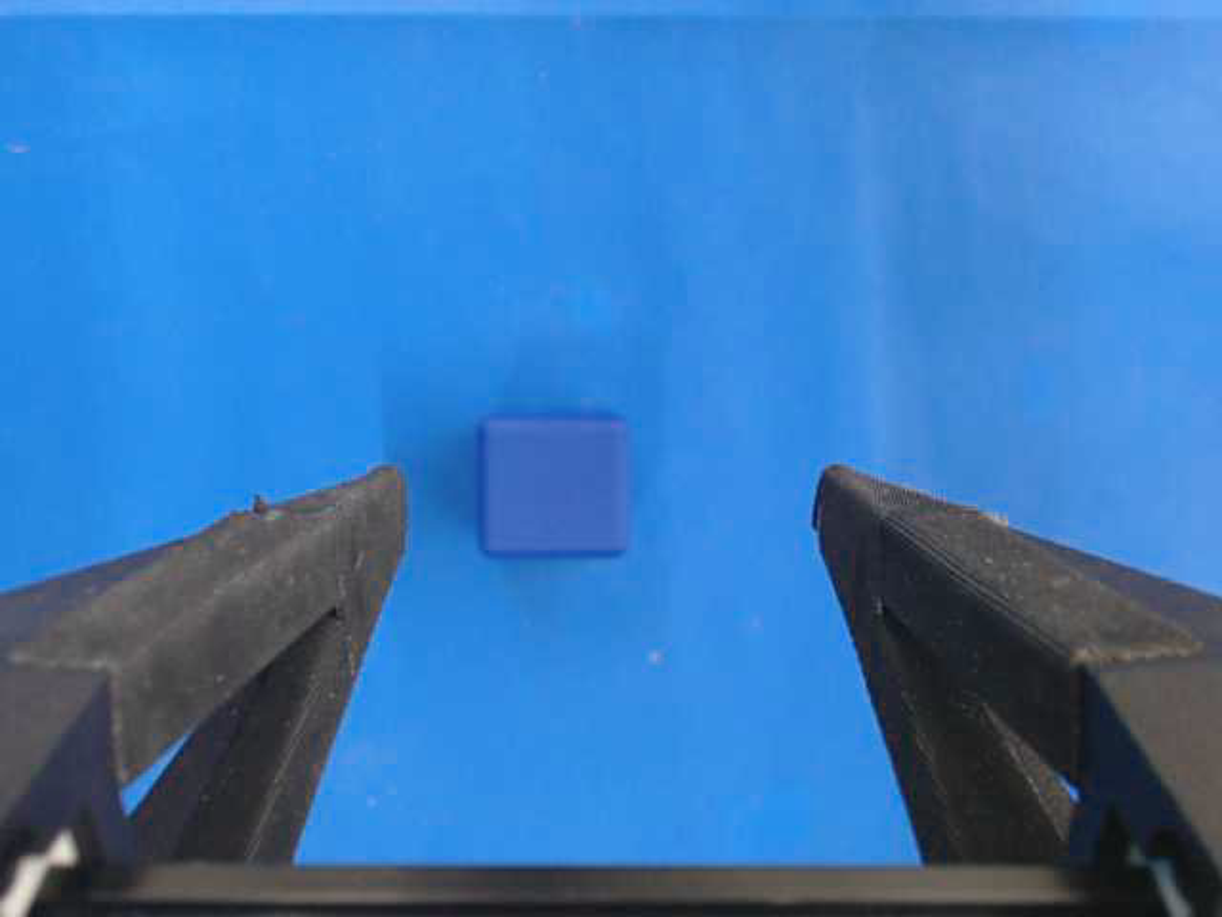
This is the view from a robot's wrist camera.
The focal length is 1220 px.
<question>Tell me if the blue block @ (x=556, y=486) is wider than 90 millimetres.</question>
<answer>Nope.</answer>
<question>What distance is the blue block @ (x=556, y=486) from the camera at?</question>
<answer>30.7 centimetres.</answer>
